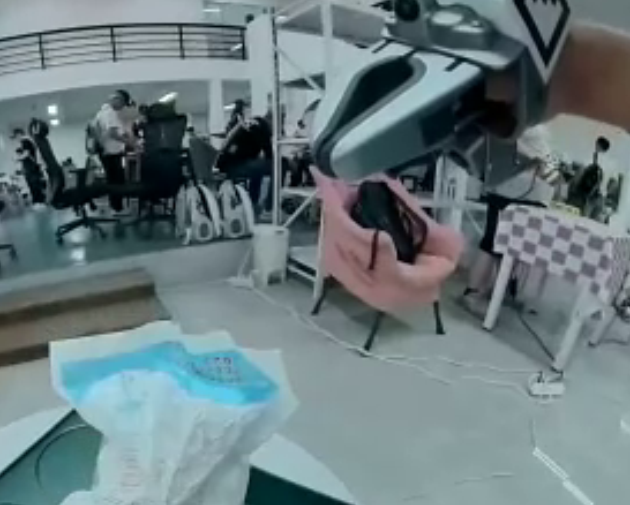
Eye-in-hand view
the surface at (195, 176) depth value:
3.73 m.
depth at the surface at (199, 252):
2.94 m.
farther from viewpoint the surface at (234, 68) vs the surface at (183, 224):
The surface at (234, 68).
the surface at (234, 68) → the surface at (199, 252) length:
6.78 m.
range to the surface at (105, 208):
4.03 m.
